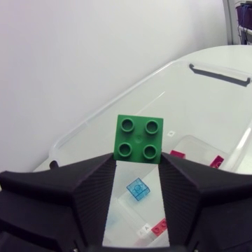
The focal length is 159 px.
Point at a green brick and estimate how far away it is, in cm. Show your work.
Pixel: (141, 139)
Edges: (116, 137), (161, 141)
Size in the image = sqrt((161 - 116)^2 + (141 - 137)^2) = 45 px
Real size ≈ 3.0 cm
Distance from the camera = focal length * real size / size in the image = 159 * 3.0 / 45 = 10.6 cm
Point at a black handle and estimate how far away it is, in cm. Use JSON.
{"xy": [231, 80], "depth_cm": 22.2}
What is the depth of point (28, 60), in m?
0.347
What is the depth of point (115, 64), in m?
0.550
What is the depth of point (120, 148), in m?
0.102
